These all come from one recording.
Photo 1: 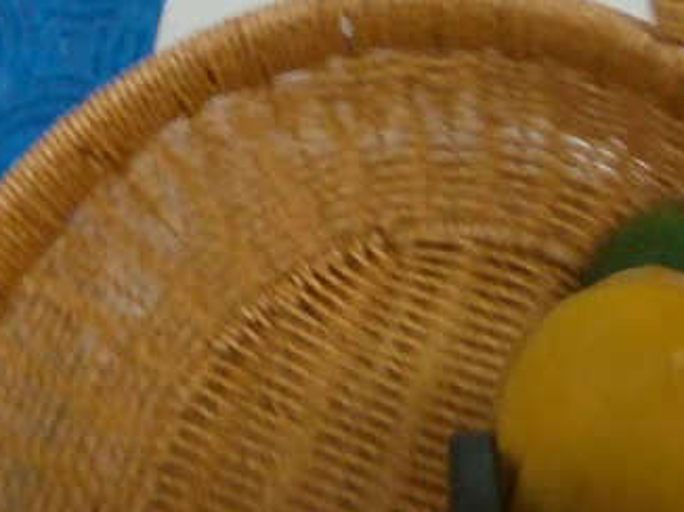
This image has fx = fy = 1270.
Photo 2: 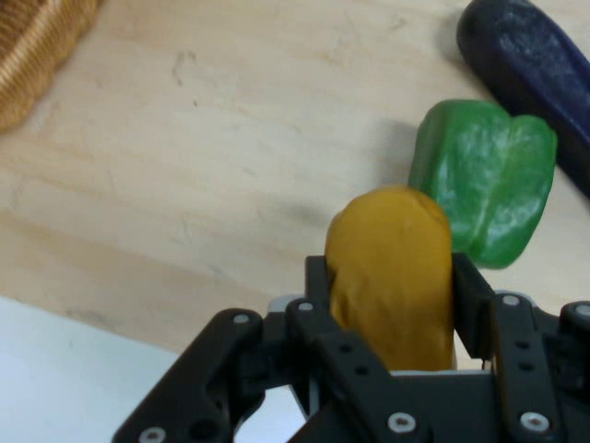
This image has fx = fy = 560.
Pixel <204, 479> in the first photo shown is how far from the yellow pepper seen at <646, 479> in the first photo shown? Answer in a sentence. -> My estimate is 23.9 centimeters.
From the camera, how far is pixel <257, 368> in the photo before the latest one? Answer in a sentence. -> That's 39.9 centimeters.
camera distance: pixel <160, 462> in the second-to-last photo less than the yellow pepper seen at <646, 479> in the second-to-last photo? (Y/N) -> N
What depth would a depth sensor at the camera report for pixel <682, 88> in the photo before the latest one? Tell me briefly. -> Estimated at 32.3 centimeters.
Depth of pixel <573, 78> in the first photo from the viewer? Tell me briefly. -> 35.0 centimeters or so.
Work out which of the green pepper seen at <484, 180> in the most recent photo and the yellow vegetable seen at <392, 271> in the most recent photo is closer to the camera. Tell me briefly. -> the yellow vegetable
